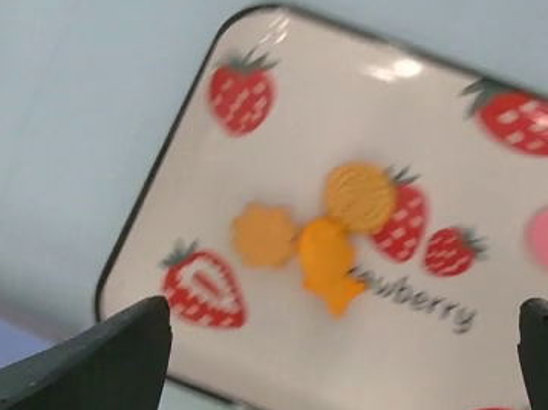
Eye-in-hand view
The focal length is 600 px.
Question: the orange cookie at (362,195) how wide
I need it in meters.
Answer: Maybe 0.046 meters.

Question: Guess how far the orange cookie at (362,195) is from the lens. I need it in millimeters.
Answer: Its depth is about 393 millimeters.

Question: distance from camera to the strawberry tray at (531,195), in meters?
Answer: The depth is 0.407 meters.

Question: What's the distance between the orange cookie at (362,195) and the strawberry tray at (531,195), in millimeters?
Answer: It comes to 117 millimeters.

